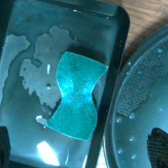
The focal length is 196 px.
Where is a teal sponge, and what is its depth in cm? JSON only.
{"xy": [76, 95], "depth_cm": 27.4}
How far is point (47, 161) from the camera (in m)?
0.299
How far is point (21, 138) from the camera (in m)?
0.300
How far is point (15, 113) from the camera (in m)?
0.301
